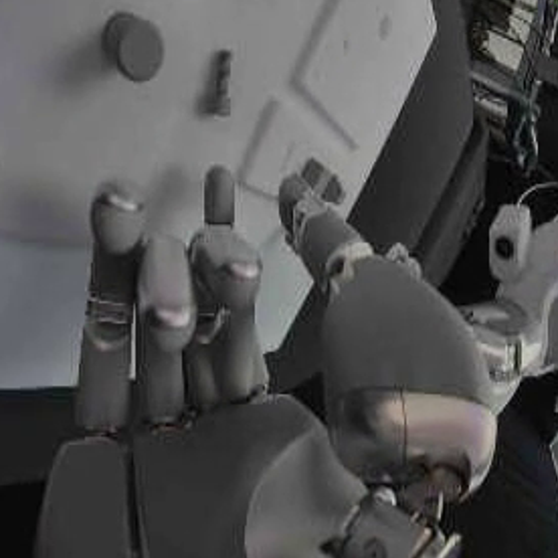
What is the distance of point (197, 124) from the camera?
0.135 m

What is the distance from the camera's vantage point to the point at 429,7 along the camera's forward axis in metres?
0.197

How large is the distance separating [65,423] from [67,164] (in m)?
0.204

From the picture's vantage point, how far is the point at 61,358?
14.9cm

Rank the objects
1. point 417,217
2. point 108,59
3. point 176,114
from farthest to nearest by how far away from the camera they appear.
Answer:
point 417,217 > point 176,114 > point 108,59

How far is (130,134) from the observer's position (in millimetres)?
107

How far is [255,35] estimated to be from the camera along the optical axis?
0.125 meters

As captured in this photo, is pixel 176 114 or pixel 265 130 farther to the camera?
pixel 265 130

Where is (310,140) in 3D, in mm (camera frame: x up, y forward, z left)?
(84, 193, -24)

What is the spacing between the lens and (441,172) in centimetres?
48.0

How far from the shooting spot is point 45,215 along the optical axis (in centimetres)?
9.5

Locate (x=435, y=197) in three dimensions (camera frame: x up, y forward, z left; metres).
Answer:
(0.139, 0.533, -0.352)

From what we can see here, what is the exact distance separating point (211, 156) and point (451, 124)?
459 mm

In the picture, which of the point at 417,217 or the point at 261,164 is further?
the point at 417,217

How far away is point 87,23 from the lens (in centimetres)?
6.7

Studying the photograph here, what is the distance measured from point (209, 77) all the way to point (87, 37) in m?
0.067

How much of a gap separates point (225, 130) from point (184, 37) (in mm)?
52
